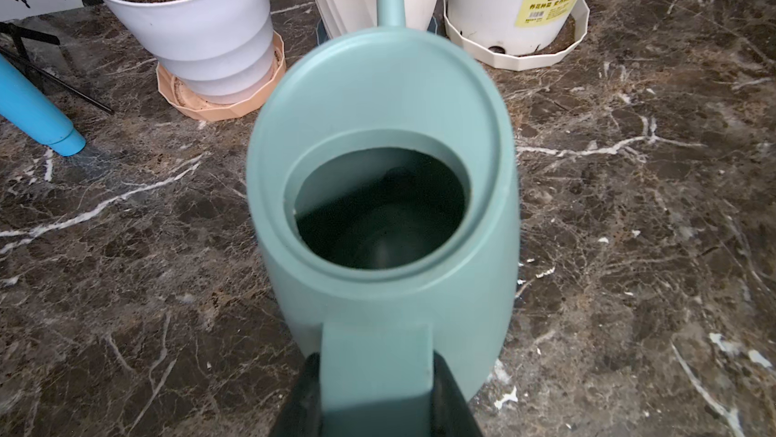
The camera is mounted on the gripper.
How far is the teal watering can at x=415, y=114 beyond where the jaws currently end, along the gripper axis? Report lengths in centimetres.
3 centimetres

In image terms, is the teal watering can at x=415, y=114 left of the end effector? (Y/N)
N

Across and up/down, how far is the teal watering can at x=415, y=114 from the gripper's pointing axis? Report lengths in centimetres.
right by 1 centimetre / up by 7 centimetres

